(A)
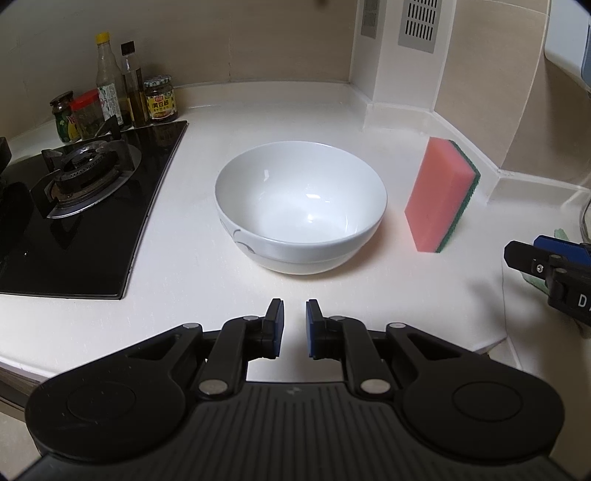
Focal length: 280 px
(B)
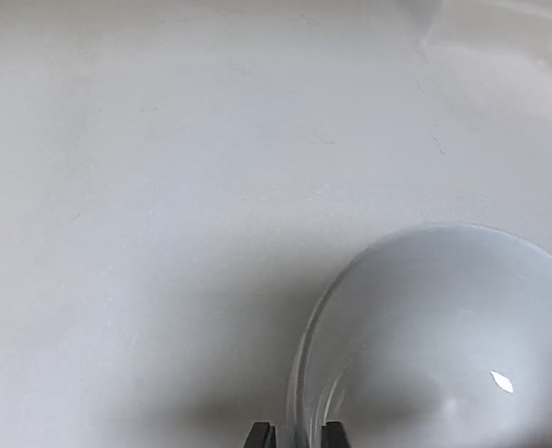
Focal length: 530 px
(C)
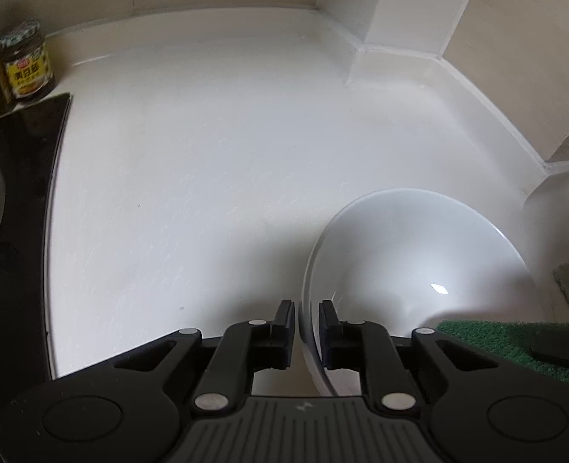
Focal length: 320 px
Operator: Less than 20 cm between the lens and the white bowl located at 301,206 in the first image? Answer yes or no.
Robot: no
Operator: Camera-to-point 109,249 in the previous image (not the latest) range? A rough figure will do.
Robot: 25 cm
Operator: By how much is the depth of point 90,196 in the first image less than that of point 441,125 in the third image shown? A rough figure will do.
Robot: 6 cm
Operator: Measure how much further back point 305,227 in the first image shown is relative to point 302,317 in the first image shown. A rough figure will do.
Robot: 6 cm
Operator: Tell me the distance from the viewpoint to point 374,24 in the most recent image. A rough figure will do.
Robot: 33 cm
